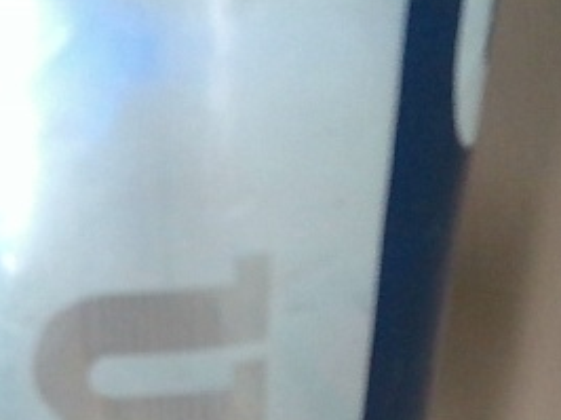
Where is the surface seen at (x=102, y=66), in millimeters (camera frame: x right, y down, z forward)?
(-18, -14, 82)

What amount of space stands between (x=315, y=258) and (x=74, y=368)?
2.9 cm

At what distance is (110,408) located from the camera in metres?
0.089

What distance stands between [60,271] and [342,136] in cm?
3.4

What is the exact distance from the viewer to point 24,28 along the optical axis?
8.0cm

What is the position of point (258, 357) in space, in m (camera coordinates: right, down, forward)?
(-0.003, 0.017, 0.092)

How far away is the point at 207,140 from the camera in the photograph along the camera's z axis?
0.086 metres

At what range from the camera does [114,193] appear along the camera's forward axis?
0.085 m

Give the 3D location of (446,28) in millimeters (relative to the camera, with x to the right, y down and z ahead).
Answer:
(20, -22, 105)

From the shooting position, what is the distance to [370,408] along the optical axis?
0.099 m

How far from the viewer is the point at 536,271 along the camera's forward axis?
0.276 m

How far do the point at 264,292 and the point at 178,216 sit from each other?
13mm

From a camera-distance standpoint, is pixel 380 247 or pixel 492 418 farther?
pixel 492 418

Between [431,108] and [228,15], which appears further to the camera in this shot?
[431,108]

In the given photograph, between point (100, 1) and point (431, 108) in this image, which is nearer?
point (100, 1)

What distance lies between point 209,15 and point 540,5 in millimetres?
221

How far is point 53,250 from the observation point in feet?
0.280

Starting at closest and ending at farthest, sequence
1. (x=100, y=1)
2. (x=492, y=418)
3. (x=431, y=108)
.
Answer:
(x=100, y=1), (x=431, y=108), (x=492, y=418)

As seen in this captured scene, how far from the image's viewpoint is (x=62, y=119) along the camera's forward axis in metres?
0.083

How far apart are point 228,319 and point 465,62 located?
0.051 metres

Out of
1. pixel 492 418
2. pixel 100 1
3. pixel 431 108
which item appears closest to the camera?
pixel 100 1

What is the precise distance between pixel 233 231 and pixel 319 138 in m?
0.014

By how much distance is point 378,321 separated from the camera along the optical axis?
9.8cm
